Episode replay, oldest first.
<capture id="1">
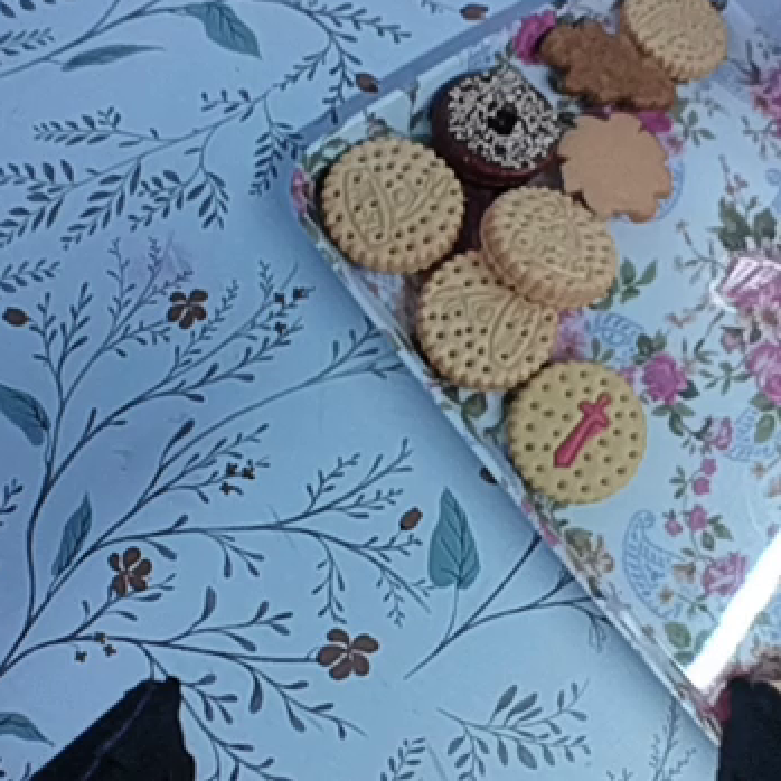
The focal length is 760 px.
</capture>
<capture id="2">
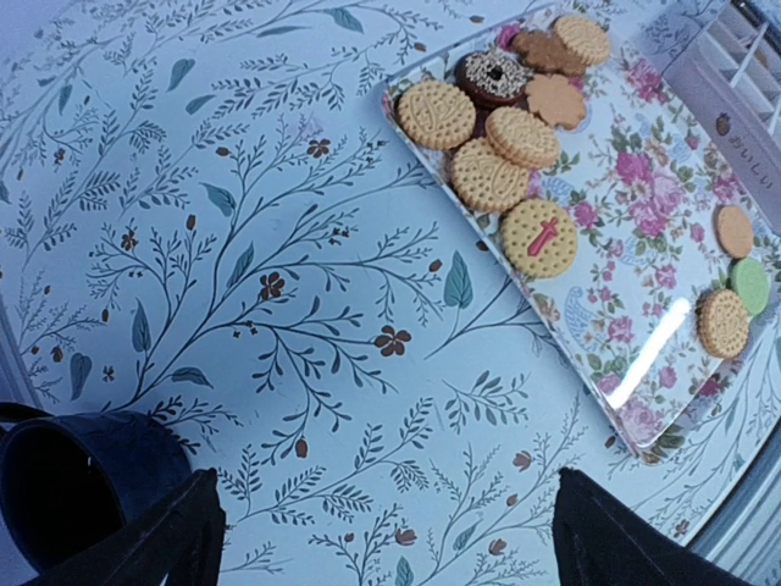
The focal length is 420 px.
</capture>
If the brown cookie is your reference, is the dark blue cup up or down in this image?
down
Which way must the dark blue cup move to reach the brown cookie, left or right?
right
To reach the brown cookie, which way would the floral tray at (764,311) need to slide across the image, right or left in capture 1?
left
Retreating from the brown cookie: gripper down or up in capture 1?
down
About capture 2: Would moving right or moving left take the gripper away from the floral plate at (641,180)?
left
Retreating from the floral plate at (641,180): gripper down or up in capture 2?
down
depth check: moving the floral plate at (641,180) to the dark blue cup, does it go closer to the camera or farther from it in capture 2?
closer
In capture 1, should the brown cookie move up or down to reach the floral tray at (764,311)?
down
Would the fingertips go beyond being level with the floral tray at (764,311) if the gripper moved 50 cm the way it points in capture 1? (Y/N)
Y
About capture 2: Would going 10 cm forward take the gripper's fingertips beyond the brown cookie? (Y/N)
N
